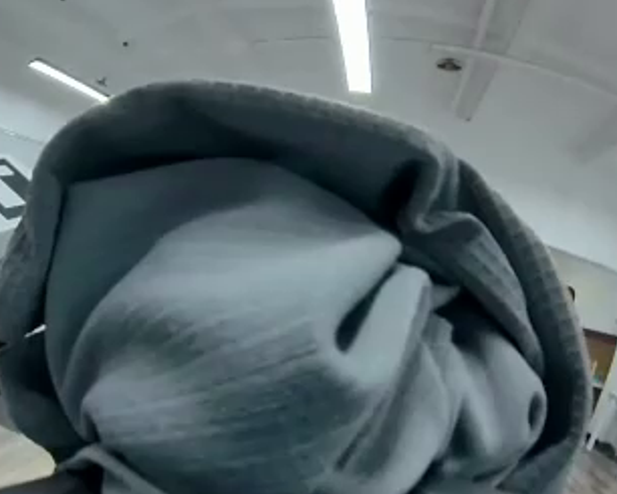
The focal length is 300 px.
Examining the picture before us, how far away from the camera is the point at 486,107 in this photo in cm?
375.4

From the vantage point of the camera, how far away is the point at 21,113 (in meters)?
3.308

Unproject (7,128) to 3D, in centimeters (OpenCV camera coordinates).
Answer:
(-421.3, -206.0, 313.7)

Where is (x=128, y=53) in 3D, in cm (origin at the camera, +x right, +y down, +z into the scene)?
(-242.5, -298.6, 375.9)

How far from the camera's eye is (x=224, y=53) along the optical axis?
151.20 inches

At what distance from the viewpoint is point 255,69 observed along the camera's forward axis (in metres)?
4.082

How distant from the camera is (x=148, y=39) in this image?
355.6 centimetres

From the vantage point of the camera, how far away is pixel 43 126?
3683 millimetres

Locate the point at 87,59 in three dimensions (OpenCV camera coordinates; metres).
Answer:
(-3.152, -3.115, 3.737)

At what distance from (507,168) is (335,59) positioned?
2.503 meters

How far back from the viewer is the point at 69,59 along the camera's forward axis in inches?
143.19

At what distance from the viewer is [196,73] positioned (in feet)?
13.856

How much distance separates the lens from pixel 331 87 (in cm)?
423.3
